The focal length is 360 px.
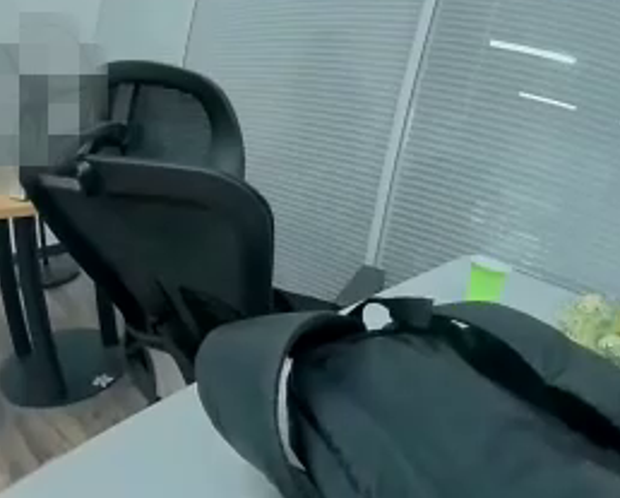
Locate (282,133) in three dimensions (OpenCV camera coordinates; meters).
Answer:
(-0.103, -0.397, 1.321)

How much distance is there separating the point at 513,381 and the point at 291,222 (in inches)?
44.58

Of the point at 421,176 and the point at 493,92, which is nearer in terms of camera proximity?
the point at 493,92

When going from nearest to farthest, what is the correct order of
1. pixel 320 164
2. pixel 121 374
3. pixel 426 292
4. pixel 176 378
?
pixel 426 292, pixel 176 378, pixel 320 164, pixel 121 374

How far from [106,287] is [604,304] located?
0.916 metres

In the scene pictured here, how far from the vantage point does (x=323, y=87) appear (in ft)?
3.919

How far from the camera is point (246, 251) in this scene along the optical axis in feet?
1.575

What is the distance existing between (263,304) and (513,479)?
444 millimetres

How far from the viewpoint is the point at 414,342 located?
0.889 feet

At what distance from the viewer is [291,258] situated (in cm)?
136.1

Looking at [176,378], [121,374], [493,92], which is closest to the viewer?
[176,378]

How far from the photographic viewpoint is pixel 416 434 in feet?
0.631

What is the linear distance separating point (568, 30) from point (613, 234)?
540mm

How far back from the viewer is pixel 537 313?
0.560 m

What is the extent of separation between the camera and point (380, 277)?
3.246 feet

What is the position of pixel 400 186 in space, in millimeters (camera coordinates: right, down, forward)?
(254, -189, 1062)

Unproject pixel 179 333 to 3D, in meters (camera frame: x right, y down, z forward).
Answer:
(-0.273, 0.161, 0.756)

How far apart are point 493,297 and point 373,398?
1.327ft

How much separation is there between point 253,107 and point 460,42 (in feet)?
2.495

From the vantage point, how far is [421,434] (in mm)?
192

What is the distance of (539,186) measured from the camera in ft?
2.672

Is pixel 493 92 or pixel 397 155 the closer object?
pixel 493 92

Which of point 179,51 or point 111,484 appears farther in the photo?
point 179,51
